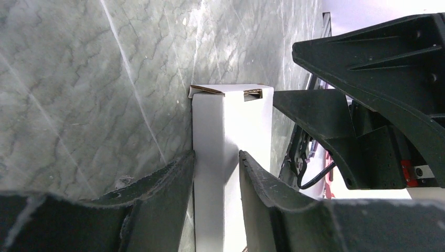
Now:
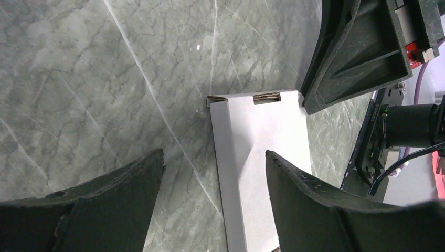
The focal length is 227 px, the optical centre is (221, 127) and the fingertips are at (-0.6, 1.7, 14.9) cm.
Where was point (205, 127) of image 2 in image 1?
[184, 122]
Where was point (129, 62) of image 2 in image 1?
[101, 24]
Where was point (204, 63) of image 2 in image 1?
[189, 43]
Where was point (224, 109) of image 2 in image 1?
[216, 105]
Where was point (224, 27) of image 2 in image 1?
[211, 2]
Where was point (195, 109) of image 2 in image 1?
[176, 100]
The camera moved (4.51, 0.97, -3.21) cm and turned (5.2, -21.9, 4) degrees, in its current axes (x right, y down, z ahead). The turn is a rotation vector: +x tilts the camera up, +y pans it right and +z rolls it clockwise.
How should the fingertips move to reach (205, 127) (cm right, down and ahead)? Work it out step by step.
Same point in image 1: (184, 122)
Lens distortion: small
With the camera's turn undone = (184, 122) rotated by (-5.2, 21.9, -4) degrees = (272, 142)
Parallax in x = 272 − 205 = 67 px
Pixels from centre = 272 − 221 = 51 px
Depth = (focal length × move right − pixels from centre × move ahead) / parallax = (227 × 4.51 − 51 × (-3.21)) / 67 = (1023.77 − (-163.71)) / 67 = 1187.48 / 67 = 17.7 cm
Right of the camera = (x − centre x) × depth / focal length = (205 − 221) × 17.7 / 227 = -1.2 cm
Down from the camera = (y − centre y) × depth / focal length = (127 − 127) × 17.7 / 227 = 0.0 cm
Offset = (right, down, depth) − fingertips = (-1.2, 0.0, 17.7) − (-0.6, 1.7, 14.9) = (-0.6, -1.7, 2.8) cm
Between the fingers? no
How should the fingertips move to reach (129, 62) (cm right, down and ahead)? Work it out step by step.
Same point in image 1: (101, 24)
Lens distortion: small
With the camera's turn undone = (101, 24) rotated by (-5.2, 21.9, -4) degrees = (194, 63)
Parallax in x = 194 − 129 = 65 px
Pixels from centre = 194 − 221 = -27 px
Depth = (focal length × move right − pixels from centre × move ahead) / parallax = (227 × 4.51 − (-27) × (-3.21)) / 65 = (1023.77 − 86.67) / 65 = 937.1 / 65 = 14.4 cm
Right of the camera = (x − centre x) × depth / focal length = (129 − 221) × 14.4 / 227 = -5.8 cm
Down from the camera = (y − centre y) × depth / focal length = (62 − 127) × 14.4 / 227 = -4.1 cm
Offset = (right, down, depth) − fingertips = (-5.8, -4.1, 14.4) − (-0.6, 1.7, 14.9) = (-5.2, -5.8, -0.5) cm
Between the fingers? no
